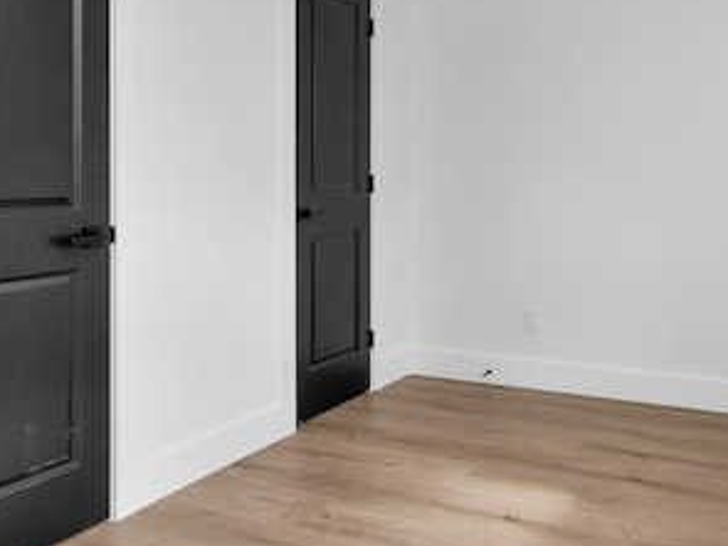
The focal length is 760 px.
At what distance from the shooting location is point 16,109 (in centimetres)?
256

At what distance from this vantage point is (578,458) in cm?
324

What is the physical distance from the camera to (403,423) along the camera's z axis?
3814mm

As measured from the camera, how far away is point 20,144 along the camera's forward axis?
259 centimetres

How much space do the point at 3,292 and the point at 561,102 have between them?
2767 mm

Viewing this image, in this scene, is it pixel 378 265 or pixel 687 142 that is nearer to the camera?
pixel 687 142

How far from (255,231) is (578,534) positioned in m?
1.84

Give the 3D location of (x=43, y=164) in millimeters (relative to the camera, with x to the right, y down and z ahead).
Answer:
(-1003, -361, 2659)

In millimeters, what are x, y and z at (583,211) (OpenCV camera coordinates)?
(1198, -334, 4019)

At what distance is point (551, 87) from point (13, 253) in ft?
8.90

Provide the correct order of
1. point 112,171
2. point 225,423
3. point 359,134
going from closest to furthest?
point 112,171, point 225,423, point 359,134

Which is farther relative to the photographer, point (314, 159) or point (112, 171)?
point (314, 159)

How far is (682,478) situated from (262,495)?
1623 mm

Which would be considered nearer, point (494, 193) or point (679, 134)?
point (679, 134)

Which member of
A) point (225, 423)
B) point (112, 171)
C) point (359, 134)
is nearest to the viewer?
point (112, 171)

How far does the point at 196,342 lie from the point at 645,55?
2.56m

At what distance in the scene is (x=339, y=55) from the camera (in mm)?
3923

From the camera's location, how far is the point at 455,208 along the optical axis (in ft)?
14.7

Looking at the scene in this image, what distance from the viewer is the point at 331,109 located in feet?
12.9

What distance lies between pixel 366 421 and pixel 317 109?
5.07 feet

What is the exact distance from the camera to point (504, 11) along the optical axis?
4.16 metres

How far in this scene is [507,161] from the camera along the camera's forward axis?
426 cm

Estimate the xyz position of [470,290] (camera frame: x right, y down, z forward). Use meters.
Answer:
(0.63, 0.10, 4.48)
